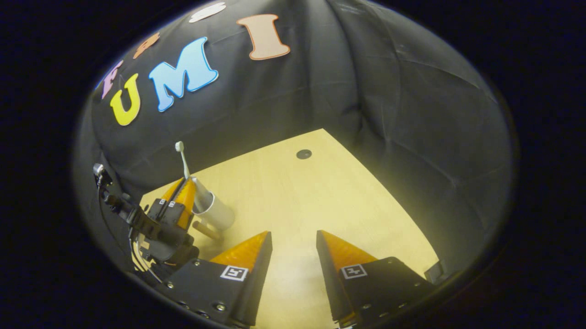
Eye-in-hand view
If I'm looking through this camera, how far away is the surface at (x=375, y=235)? I need it in centimetres. Answer in a sentence.
Relative to the camera, the surface at (x=375, y=235) sits at a depth of 24.5 centimeters.
Can you see whether the surface at (x=319, y=113) or the surface at (x=409, y=172) is farther from the camera? Answer in a sentence.
Looking at the surface at (x=319, y=113) and the surface at (x=409, y=172), the one further back is the surface at (x=319, y=113).
What is the depth value of the surface at (x=170, y=136)? I need it in centimetres. Answer in a sentence.
The distance from the camera to the surface at (x=170, y=136) is 49.8 centimeters.
Of the surface at (x=402, y=175) and the surface at (x=335, y=95), which sits deeper in the scene? Answer in a sentence.
Between the surface at (x=402, y=175) and the surface at (x=335, y=95), the object deeper in the scene is the surface at (x=335, y=95).
